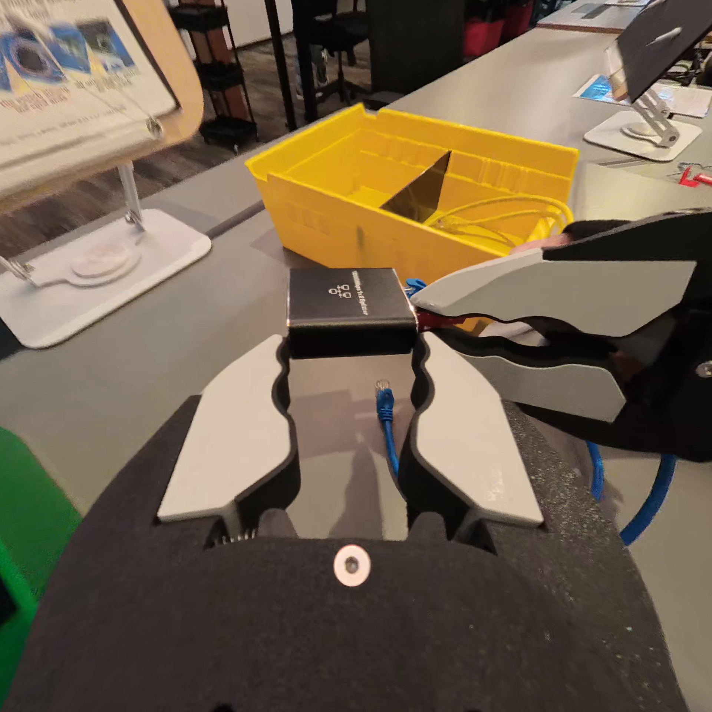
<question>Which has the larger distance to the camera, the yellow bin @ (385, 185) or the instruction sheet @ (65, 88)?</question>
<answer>I'd go with the yellow bin.</answer>
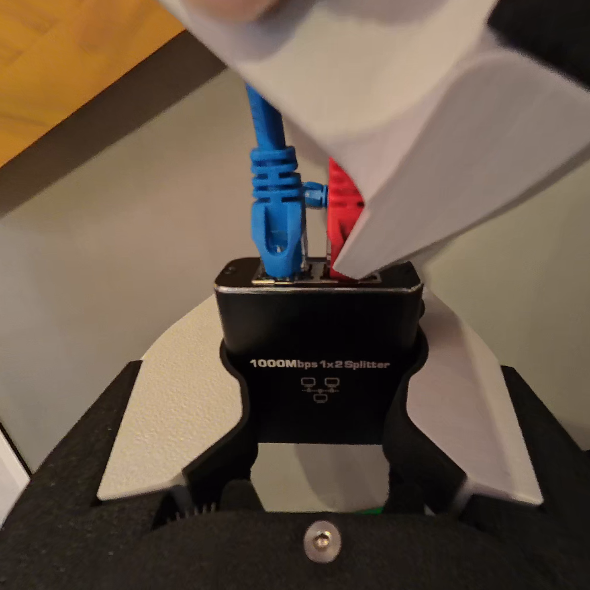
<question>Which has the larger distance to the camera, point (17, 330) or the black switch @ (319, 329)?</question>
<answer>I'd go with point (17, 330).</answer>
